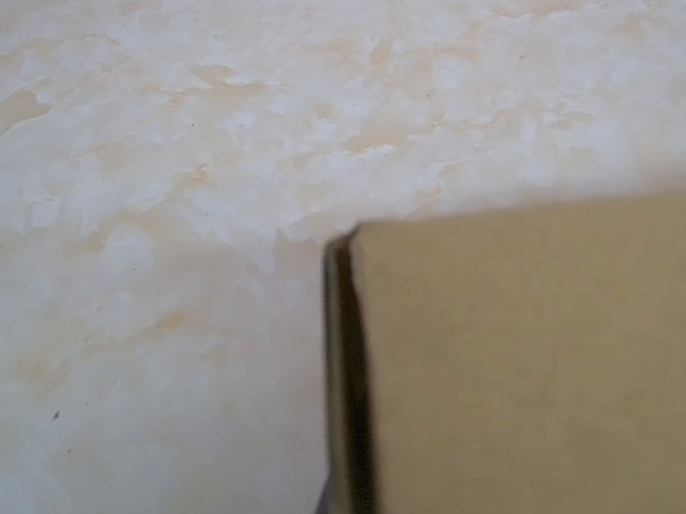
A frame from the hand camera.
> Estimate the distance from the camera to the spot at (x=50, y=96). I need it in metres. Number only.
0.311
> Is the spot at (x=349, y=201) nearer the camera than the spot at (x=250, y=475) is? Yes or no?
No
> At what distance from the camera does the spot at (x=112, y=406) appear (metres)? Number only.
0.221
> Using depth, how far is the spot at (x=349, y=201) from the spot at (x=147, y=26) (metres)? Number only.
0.188
